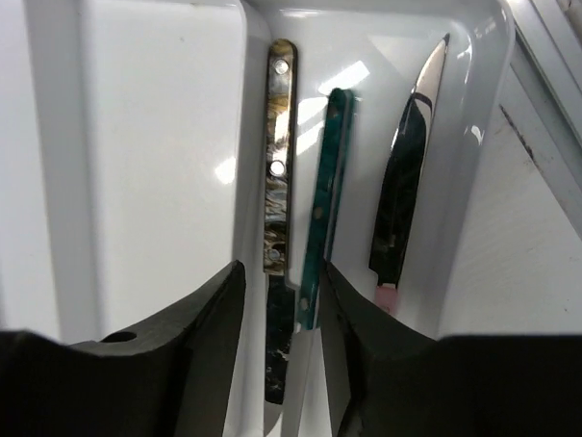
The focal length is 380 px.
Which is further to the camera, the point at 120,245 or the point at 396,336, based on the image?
the point at 120,245

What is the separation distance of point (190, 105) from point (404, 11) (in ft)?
0.354

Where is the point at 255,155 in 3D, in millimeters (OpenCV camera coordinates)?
(-18, -32, 191)

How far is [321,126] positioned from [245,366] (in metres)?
0.149

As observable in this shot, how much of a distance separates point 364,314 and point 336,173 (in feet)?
0.337

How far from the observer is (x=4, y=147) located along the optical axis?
21.9 cm

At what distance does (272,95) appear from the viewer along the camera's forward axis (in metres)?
0.178

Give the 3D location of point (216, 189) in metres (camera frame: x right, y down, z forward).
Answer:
(-0.039, -0.015, 0.201)

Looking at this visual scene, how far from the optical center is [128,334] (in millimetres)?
77

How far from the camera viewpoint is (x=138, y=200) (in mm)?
212

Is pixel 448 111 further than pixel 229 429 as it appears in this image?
No

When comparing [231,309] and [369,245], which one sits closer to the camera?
[231,309]

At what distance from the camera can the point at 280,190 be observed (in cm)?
19.0

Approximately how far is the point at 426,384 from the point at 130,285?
22.3 cm

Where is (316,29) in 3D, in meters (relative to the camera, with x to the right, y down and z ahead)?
(0.011, -0.085, 0.170)

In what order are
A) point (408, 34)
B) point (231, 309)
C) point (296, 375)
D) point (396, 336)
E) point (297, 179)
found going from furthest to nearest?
point (296, 375) > point (297, 179) > point (408, 34) > point (231, 309) > point (396, 336)

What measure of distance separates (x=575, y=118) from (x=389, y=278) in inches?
4.32

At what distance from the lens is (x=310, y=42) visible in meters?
0.172

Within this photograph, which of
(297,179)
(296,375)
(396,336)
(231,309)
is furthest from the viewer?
(296,375)

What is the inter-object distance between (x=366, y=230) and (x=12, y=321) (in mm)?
249

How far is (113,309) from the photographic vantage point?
0.238 m

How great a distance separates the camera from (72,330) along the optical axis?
246 millimetres

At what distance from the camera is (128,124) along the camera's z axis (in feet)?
0.659
